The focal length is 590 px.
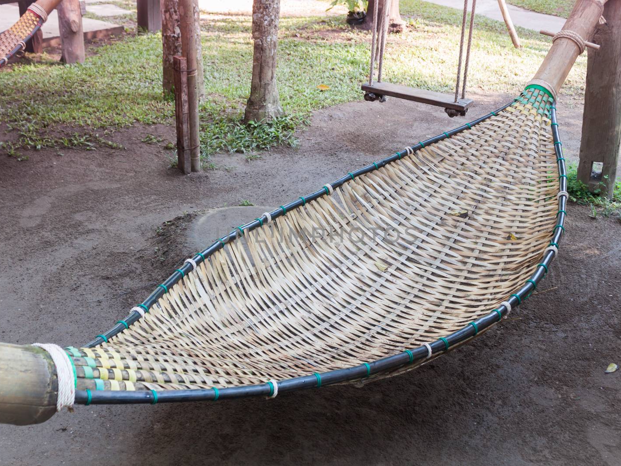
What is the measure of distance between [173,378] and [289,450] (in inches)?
27.8

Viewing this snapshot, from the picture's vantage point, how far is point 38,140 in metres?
4.84

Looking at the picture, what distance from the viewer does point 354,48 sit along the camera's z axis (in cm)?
822

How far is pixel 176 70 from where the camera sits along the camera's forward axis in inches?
166

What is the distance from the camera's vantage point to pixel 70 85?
615cm

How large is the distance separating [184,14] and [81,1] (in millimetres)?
4483

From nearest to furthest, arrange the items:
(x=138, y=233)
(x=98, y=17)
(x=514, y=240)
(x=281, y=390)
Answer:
(x=281, y=390)
(x=514, y=240)
(x=138, y=233)
(x=98, y=17)

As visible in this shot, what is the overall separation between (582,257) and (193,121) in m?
2.86

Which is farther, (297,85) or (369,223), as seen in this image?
(297,85)

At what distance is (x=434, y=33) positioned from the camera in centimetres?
913

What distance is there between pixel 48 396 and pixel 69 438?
100 cm

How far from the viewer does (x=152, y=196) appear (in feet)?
13.8

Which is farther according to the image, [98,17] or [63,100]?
[98,17]

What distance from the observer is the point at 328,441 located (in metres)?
2.31

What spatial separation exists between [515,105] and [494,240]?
0.90 meters

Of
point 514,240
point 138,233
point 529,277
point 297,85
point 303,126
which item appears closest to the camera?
point 529,277

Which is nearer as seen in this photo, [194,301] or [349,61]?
[194,301]

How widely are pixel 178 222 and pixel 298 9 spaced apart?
7.83m

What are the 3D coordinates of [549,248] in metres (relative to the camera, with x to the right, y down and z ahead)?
(0.99, 0.06, 2.43)

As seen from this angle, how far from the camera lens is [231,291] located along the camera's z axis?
8.58 feet

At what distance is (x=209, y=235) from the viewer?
344 cm

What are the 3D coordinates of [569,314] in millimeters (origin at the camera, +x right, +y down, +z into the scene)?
(1396, 438, 3165)

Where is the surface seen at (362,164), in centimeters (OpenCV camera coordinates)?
(42, -56, 481)
